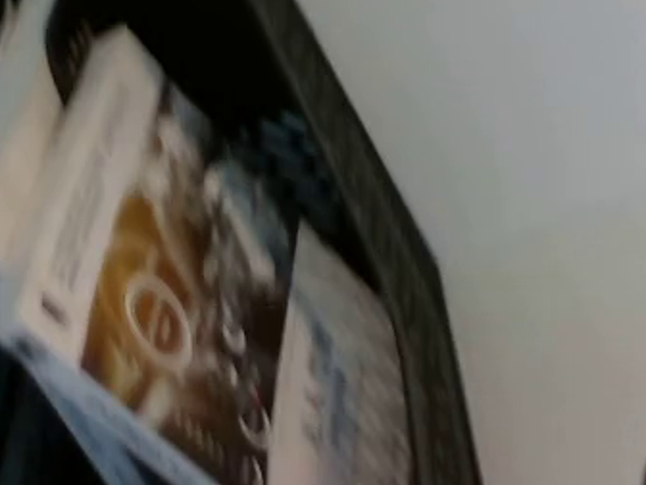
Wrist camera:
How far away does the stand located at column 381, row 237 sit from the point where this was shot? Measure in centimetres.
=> 54.5 cm.
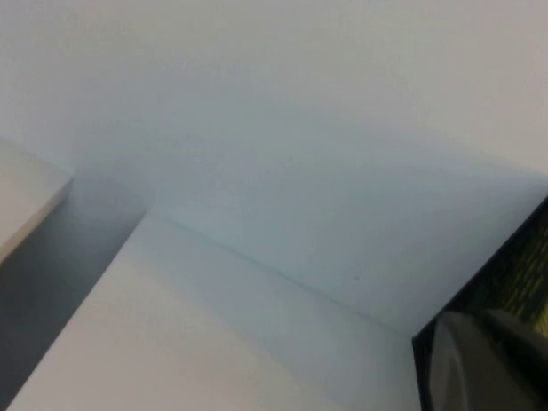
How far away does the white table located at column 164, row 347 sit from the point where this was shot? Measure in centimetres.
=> 51.5 cm.
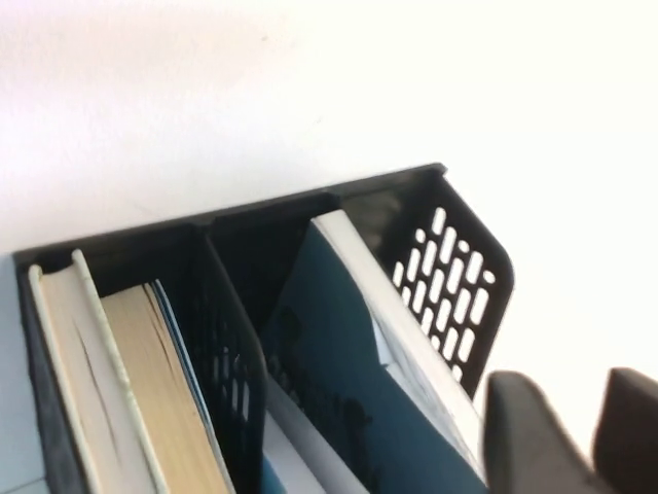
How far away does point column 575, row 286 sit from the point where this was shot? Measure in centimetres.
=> 73.5 cm.
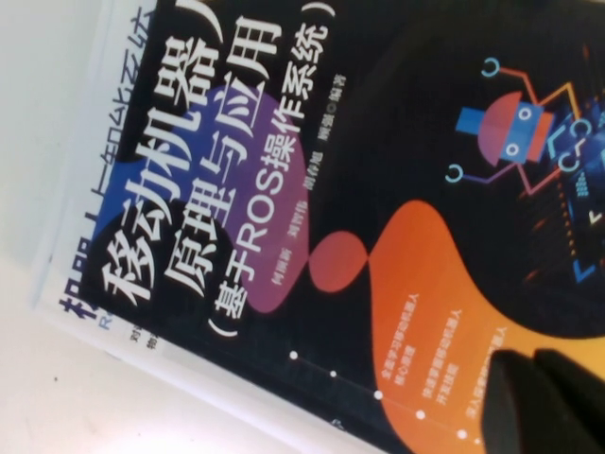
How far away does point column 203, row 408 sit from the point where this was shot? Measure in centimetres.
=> 31.6 cm.
